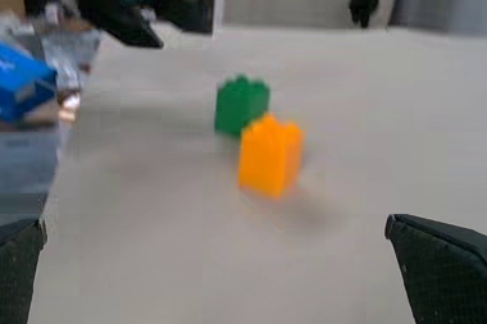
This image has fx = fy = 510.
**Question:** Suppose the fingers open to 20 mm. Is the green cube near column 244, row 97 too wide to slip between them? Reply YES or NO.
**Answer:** YES

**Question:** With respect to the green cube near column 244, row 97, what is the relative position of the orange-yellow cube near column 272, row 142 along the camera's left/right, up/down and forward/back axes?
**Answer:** Right by 11 mm, then down by 41 mm, then back by 67 mm

